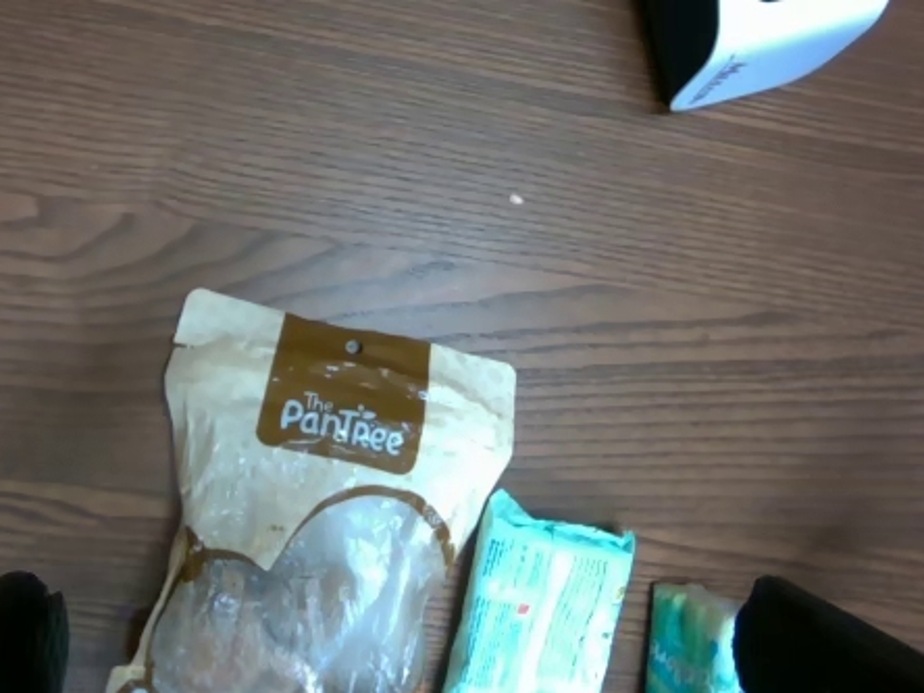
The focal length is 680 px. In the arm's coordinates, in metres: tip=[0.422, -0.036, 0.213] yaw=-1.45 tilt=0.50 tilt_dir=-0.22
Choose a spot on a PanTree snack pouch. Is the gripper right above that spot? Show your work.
PanTree snack pouch: at (346, 425)
Going straight down, the gripper lands at: (292, 462)
Gap right in the image ≈ 0.023 m
Gap up in the image ≈ 0.015 m
Image right, in the arm's axes = (cos(yaw), sin(yaw)) = (cos(-1.45), sin(-1.45)) = (0.121, -0.993)
Image up, in the arm's axes = (-sin(yaw), cos(yaw)) = (0.993, 0.121)
Move = gap right × image right + gap up × image up = 0.023 × (0.121, -0.993) + 0.015 × (0.993, 0.121) = (0.018, -0.021) m
New position = tip + move = (0.422, -0.036) + (0.018, -0.021) = (0.440, -0.057) m
Length of the move = √(0.018² + (-0.021)²) = 0.028 m
Lined up (within 0.02 m)? 0.028 ≥ 0.02, so no
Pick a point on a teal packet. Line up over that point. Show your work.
Teal packet: at (531, 648)
Going straight down, the gripper lands at: (292, 462)
Gap right in the image ≈ 0.110 m
Gap up in the image ≈ -0.087 m
Image right, in the arm's axes = (cos(yaw), sin(yaw)) = (cos(-1.45), sin(-1.45)) = (0.121, -0.993)
Image up, in the arm's axes = (-sin(yaw), cos(yaw)) = (0.993, 0.121)
Move = gap right × image right + gap up × image up = 0.110 × (0.121, -0.993) + (-0.087) × (0.993, 0.121) = (-0.073, -0.120) m
New position = tip + move = (0.422, -0.036) + (-0.073, -0.120) = (0.349, -0.156) m
Length of the move = √((-0.073)² + (-0.120)²) = 0.140 m
Lined up before the move (within 0.02 m)? 0.140 ≥ 0.02, so no
